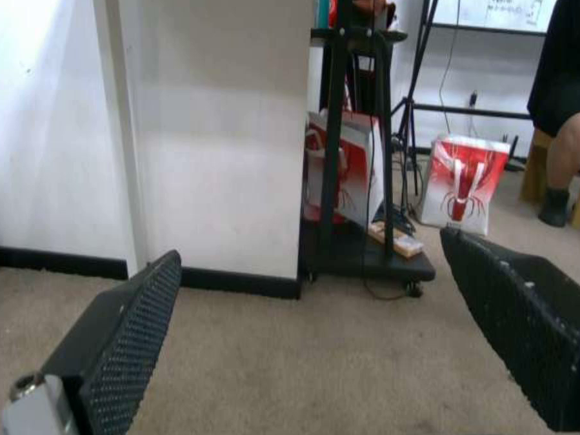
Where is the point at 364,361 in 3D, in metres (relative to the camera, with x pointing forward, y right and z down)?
(0.756, 0.181, 0.261)

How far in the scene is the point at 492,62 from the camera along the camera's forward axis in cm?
264.4

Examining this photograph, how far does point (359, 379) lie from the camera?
711mm

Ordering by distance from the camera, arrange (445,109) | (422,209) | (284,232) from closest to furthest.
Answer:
(284,232) → (422,209) → (445,109)

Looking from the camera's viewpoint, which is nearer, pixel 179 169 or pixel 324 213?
pixel 179 169

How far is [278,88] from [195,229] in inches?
14.57

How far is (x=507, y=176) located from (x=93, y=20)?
8.721ft

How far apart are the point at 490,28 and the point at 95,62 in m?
2.595

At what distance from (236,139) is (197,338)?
1.281 feet

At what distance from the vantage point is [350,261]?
3.179 ft

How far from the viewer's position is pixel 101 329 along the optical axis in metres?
0.078

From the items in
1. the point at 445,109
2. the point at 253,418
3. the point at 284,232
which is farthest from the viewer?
the point at 445,109

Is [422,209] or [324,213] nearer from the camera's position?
[324,213]

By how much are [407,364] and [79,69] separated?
0.988 meters

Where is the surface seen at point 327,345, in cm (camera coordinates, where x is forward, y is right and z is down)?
(78.9, 9.5, 24.3)

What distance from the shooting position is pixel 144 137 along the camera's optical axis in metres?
0.817

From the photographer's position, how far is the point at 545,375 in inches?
3.11

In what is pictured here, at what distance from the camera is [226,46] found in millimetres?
755

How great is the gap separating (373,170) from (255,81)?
1.463 ft

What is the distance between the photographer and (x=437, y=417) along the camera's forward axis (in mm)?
646

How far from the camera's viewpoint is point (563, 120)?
1491 mm

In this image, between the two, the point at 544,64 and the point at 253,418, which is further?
the point at 544,64

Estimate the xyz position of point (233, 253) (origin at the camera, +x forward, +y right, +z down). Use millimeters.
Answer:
(901, -162, 78)
